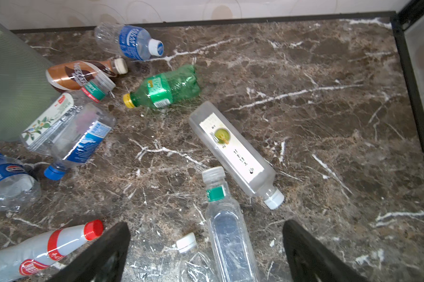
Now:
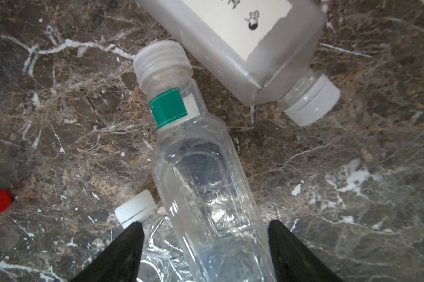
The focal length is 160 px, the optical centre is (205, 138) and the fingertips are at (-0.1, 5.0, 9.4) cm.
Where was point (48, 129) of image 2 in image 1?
[140, 189]
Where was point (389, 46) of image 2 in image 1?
[309, 178]
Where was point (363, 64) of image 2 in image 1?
[299, 183]
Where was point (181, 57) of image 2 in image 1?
[222, 172]
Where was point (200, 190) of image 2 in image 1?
[221, 237]
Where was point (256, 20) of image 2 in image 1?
[252, 171]
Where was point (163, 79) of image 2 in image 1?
[215, 181]
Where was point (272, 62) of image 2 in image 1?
[258, 184]
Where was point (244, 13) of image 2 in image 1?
[248, 168]
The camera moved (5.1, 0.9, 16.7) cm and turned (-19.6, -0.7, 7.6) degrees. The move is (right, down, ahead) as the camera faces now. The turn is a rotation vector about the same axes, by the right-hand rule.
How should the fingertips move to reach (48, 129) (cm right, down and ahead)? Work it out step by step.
In image 1: (140, 189)
Lens distortion: small
With the camera's turn undone = (140, 189) rotated by (19.6, 0.7, -7.6) degrees = (149, 140)
Shift in x = 149 - 48 = 101 px
Pixels from centre = 149 - 205 = -56 px
Depth = (focal length * move right - pixels from centre * move ahead) / shift = (160 * 5.1 - (-56) * 16.7) / 101 = (816 - (-935.2)) / 101 = 1751.2 / 101 = 17.3 cm
Right of the camera ≈ -17.2 cm
Down from the camera ≈ -0.9 cm
Offset = (right, down, depth) - fingertips = (-17.2, -0.9, 17.3) - (-0.1, 5.0, 9.4) = (-17.1, -5.9, 7.9) cm
Would closing now pinch that exact spot? no
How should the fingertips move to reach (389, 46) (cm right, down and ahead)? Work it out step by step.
In image 1: (309, 178)
Lens distortion: small
With the camera's turn undone = (309, 178) rotated by (19.6, 0.7, -7.6) degrees = (311, 109)
Shift in x = 311 - 389 = -78 px
Pixels from centre = 311 - 205 = 106 px
Depth = (focal length * move right - pixels from centre * move ahead) / shift = (160 * 5.1 - 106 * 16.7) / (-78) = (816 - 1770.2) / (-78) = -954.2 / (-78) = 12.2 cm
Right of the camera ≈ 14.1 cm
Down from the camera ≈ -6.7 cm
Offset = (right, down, depth) - fingertips = (14.1, -6.7, 12.2) - (-0.1, 5.0, 9.4) = (14.2, -11.7, 2.8) cm
Would closing now pinch that exact spot? no
